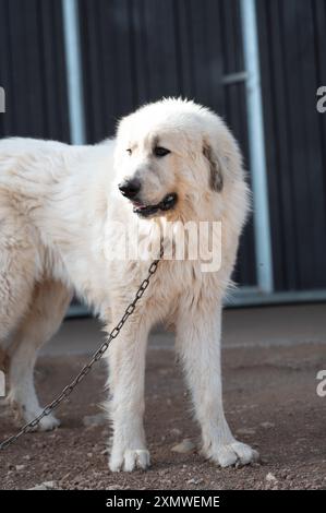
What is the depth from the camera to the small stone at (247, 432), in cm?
432.8
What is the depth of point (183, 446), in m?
4.031
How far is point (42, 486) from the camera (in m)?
3.508
